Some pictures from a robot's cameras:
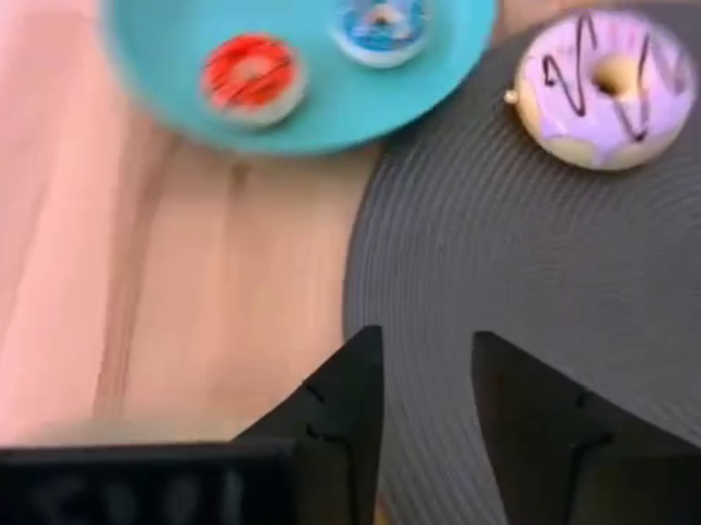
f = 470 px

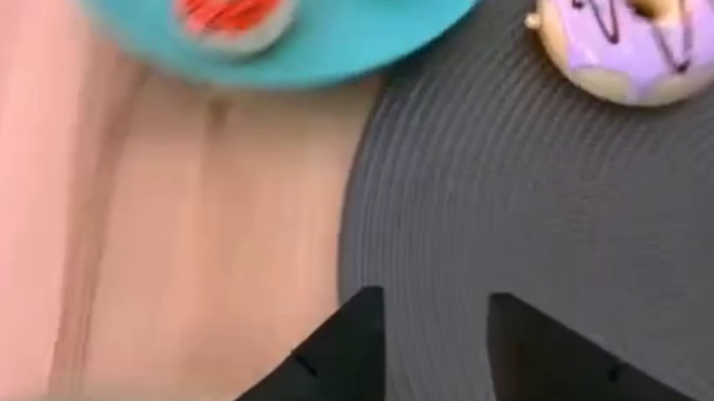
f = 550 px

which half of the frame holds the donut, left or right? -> Right
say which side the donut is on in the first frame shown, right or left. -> Right
